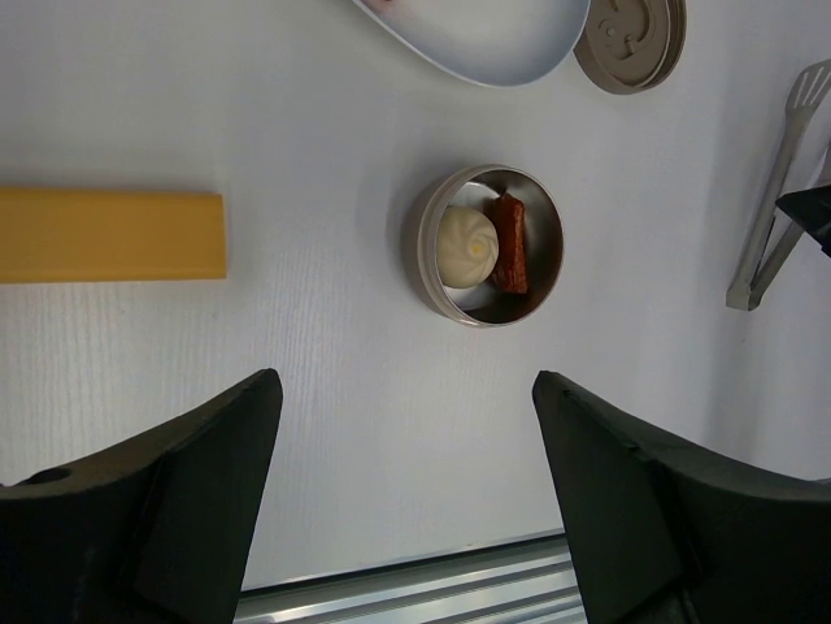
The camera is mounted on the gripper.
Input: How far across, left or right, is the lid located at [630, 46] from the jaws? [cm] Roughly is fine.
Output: Maybe 18 cm to the right.
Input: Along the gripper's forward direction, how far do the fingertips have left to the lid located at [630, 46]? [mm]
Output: About 378 mm, forward only.
